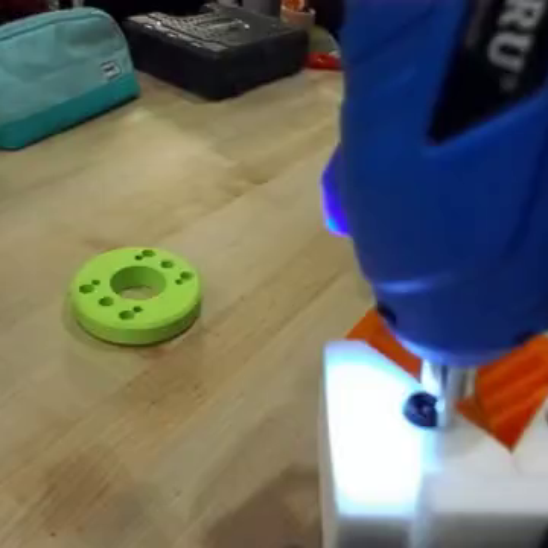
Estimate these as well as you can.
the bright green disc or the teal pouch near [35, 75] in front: The bright green disc.
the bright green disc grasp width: 3.4 in.
